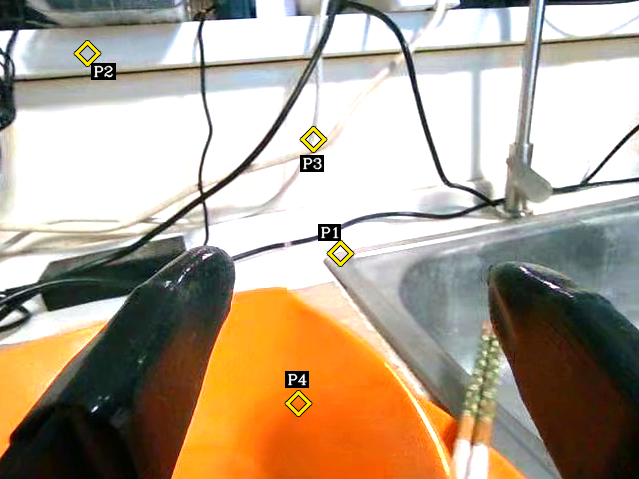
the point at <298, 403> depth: 7.0 inches.
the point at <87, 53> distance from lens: 14.5 inches.
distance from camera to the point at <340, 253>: 17.5 inches.
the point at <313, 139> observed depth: 17.4 inches.
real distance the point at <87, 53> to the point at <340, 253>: 11.9 inches.
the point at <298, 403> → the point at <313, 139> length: 12.5 inches.
